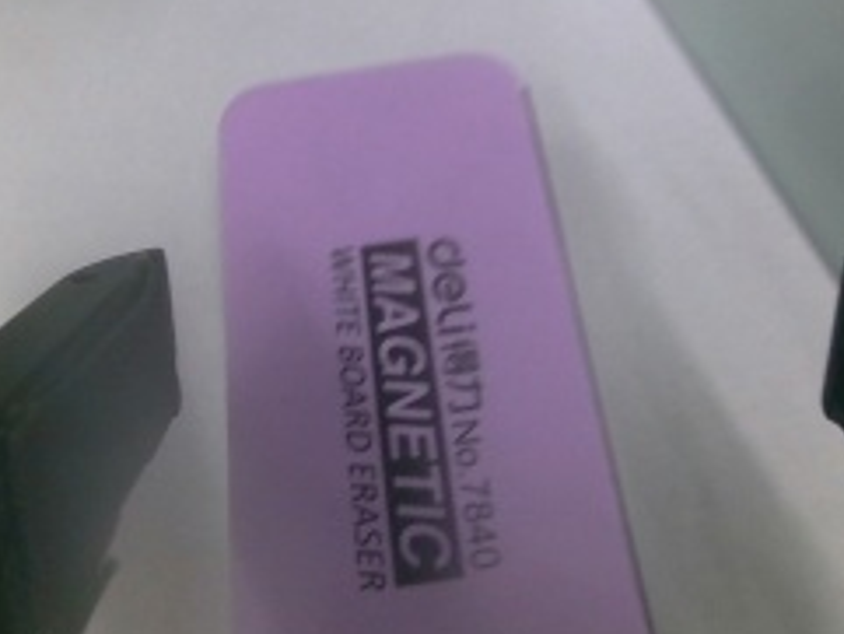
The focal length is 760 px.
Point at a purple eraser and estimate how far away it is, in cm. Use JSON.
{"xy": [432, 541], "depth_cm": 9.5}
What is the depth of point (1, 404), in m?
0.062
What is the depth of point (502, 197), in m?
0.115
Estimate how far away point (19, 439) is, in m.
0.062
